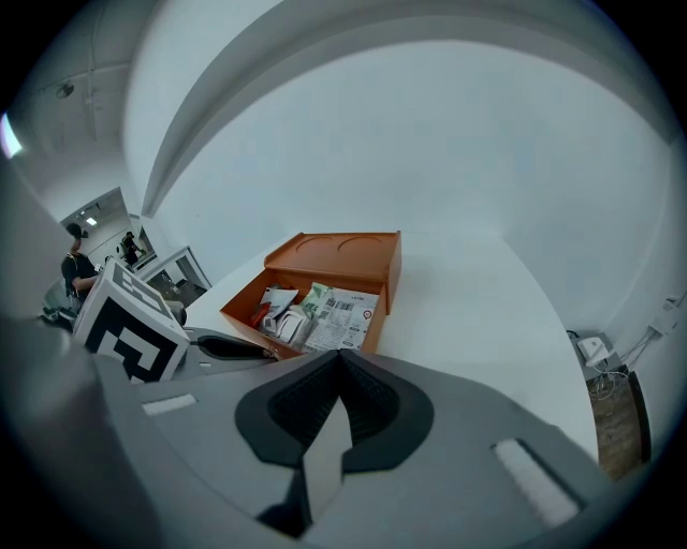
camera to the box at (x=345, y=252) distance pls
27.1cm
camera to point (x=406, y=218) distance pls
44.8cm
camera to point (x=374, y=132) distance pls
34.2cm
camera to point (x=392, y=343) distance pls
20.3cm
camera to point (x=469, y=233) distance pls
38.3cm
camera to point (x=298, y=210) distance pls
58.4cm
